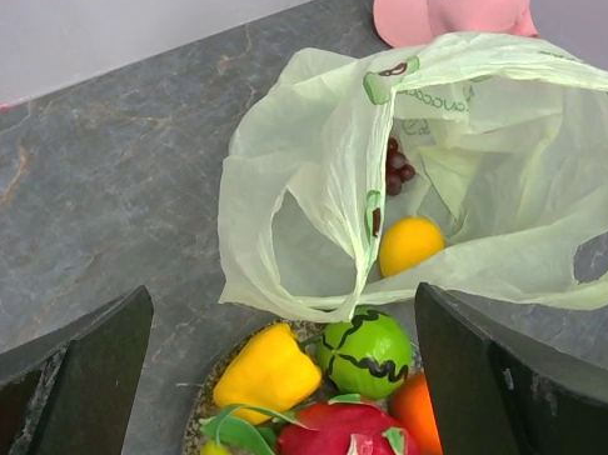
Operator: Distance to the point at (116, 109) exceeds distance to the point at (372, 224) by how much in inches? Round it. Just the number.
Robot: 10
Operator: By what amount is the point at (417, 184) deeper than the bag at (305, 198) in inches? Round it. Just the number.
Robot: 10
Operator: depth of the point at (177, 80)
Answer in inches. Round it. Just the number.
Robot: 24
Operator: Estimate the extra distance from the camera to the point at (0, 30) compared with the point at (357, 228). Answer in inches. Round it. Just the number.
Robot: 7
Operator: Estimate the distance between the camera and the point at (259, 173). Answer in inches. Round it. Just the number.
Robot: 17
Operator: What is the distance between the bag at (305, 198) and the point at (357, 228), measured point to point in inches? Round it. Just the number.
Robot: 2
Operator: what is distance between the point at (177, 80) and the point at (0, 30)
Answer in inches. Round it. Just the number.
Robot: 8
